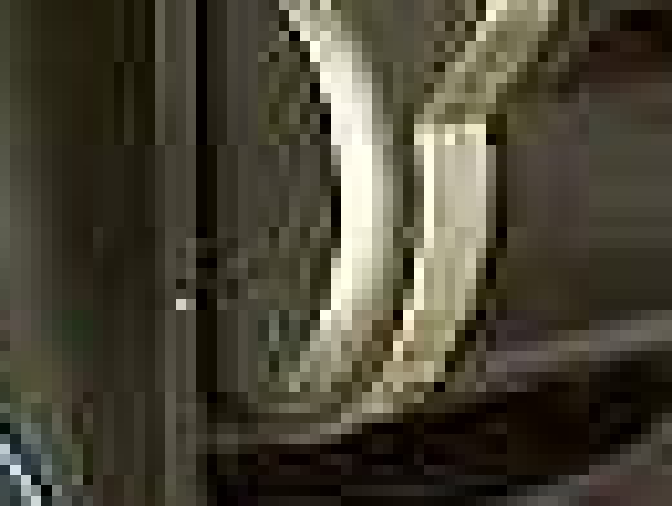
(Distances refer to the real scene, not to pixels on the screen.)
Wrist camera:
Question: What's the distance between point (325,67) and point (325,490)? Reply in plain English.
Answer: The segment joining point (325,67) and point (325,490) has a length of 14.7 centimeters.

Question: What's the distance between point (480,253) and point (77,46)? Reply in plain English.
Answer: The segment joining point (480,253) and point (77,46) has a length of 10.3 centimeters.

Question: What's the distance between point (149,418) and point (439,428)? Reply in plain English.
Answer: The segment joining point (149,418) and point (439,428) has a length of 14.4 centimeters.

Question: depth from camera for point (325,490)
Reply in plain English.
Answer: From the lens, point (325,490) is about 28.9 centimeters away.

